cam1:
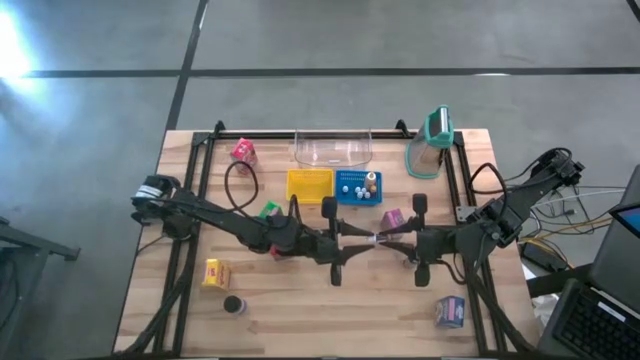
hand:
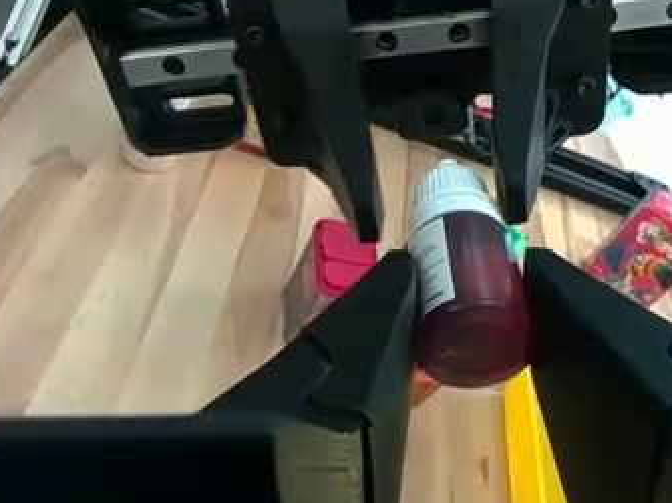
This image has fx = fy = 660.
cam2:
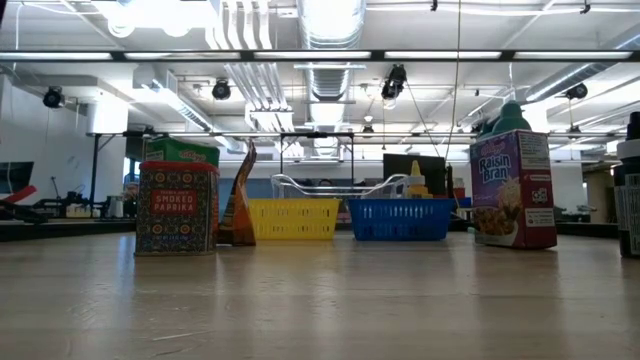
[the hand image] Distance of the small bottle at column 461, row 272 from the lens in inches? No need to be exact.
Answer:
It's roughly 4 inches from the lens.
